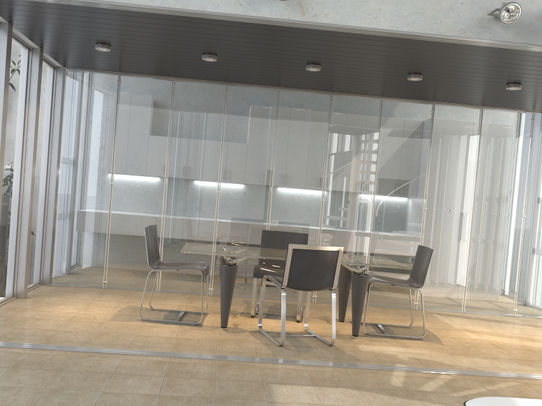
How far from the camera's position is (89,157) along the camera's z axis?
698cm

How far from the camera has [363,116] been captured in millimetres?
7299

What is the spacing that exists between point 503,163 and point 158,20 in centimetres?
495

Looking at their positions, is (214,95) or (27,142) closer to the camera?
(27,142)

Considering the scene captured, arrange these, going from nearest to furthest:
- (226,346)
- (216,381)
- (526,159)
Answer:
(216,381), (226,346), (526,159)

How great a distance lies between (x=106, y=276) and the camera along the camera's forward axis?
23.0ft

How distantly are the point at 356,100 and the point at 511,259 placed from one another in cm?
291

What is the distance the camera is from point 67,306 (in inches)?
230

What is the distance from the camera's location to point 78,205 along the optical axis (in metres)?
6.98

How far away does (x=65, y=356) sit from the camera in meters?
4.17

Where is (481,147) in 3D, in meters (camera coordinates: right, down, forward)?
(2.74, -0.73, 7.46)

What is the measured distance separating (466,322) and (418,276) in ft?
4.19

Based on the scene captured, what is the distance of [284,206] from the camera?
23.7 feet

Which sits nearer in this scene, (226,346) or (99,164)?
(226,346)

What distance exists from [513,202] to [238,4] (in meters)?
4.86

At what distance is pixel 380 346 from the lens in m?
5.30

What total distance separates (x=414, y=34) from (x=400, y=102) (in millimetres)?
2875

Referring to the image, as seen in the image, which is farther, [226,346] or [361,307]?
[361,307]

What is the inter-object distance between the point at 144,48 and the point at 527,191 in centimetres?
515

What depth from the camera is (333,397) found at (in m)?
3.80

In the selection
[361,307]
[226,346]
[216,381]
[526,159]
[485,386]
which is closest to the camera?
[216,381]

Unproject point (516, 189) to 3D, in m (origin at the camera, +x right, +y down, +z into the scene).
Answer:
(3.20, -0.18, 7.48)

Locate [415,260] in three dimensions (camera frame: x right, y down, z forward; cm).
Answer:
(158, 63, 620)
